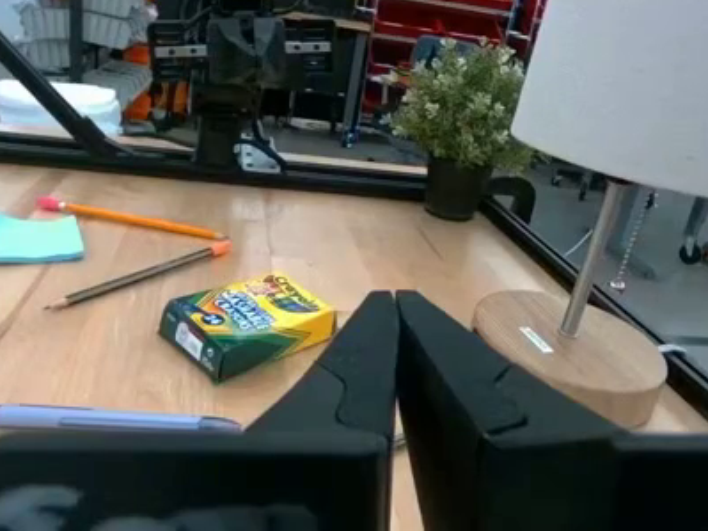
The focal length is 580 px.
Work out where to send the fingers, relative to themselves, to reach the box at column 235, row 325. 7.8 cm to the left, 15.1 cm down and 24.1 cm forward
